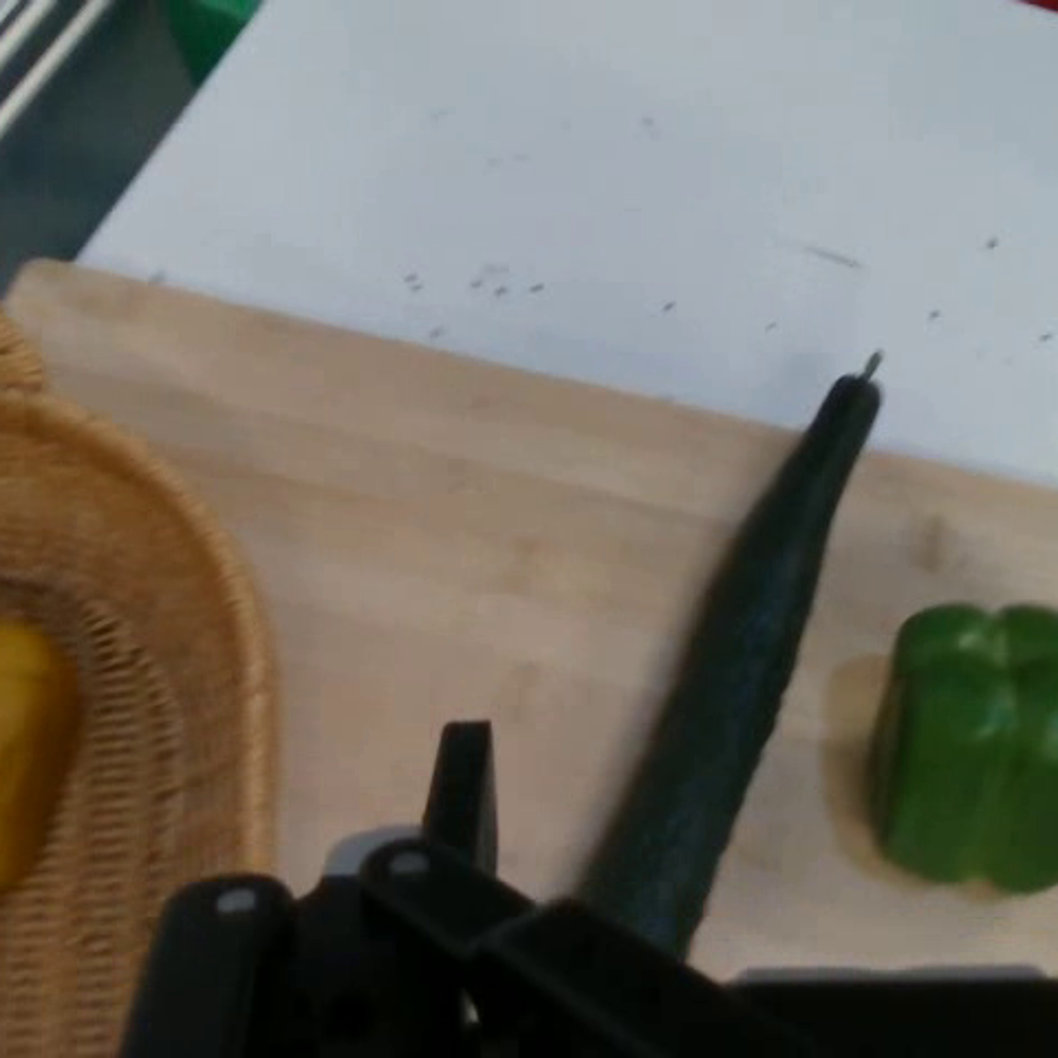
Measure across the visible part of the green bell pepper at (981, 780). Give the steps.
True span ≈ 8.5 cm
Edge pixels: (969, 879), (1003, 608)
Span in pixels = √((1003 - 969)² + (879 - 608)²) = 273 px
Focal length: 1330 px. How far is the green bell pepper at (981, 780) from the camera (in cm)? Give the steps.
Distance from the camera = focal length × true span / span in pixels = 1330 × 8.5 / 273 = 41.4 cm
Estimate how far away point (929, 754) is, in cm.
39.4
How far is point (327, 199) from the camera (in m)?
0.592
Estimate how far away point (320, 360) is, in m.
0.534
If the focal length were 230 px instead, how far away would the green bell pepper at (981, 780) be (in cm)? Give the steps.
Distance from the camera = focal length × true span / span in pixels = 230 × 8.5 / 273 = 7.2 cm
